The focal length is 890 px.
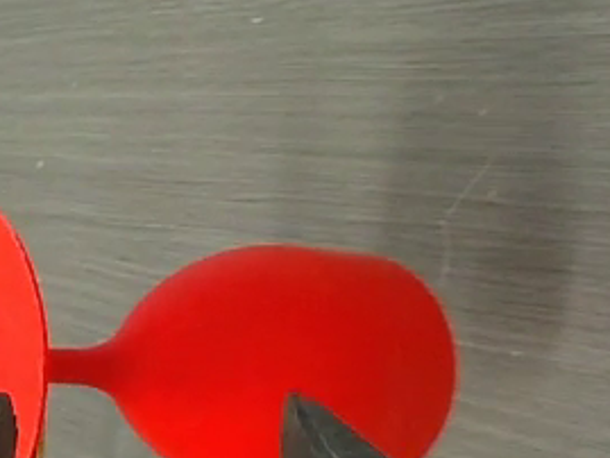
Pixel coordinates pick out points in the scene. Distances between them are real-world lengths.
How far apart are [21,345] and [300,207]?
0.920 feet

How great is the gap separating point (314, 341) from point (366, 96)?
19.9cm

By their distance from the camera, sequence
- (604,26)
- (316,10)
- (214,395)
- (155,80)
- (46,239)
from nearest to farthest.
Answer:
(214,395)
(604,26)
(316,10)
(155,80)
(46,239)

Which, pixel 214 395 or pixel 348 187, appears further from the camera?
pixel 348 187

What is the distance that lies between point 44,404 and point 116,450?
34.8 cm

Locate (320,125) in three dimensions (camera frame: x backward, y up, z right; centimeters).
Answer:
(-43.7, 4.8, 0.6)

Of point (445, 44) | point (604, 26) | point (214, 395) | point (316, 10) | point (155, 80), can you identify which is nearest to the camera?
point (214, 395)

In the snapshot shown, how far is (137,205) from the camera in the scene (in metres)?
0.50

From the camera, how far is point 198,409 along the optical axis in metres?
0.23

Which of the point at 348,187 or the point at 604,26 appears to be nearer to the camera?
the point at 604,26

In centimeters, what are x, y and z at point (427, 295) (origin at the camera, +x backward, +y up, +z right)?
(-30.3, -2.2, 3.9)

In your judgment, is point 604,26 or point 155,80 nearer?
point 604,26

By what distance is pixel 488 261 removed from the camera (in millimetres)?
390

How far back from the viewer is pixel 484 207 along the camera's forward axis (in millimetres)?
393

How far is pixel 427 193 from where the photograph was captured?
406 mm

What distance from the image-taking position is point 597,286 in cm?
36.6

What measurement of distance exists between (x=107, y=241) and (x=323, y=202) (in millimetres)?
144

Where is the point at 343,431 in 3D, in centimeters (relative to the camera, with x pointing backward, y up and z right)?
(-12.4, -2.8, 0.5)

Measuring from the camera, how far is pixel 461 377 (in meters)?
0.39

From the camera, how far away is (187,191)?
0.48 metres

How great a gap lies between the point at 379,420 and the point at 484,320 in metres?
0.14

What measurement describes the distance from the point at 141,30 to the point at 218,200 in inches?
4.47

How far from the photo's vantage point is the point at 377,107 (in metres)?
0.42
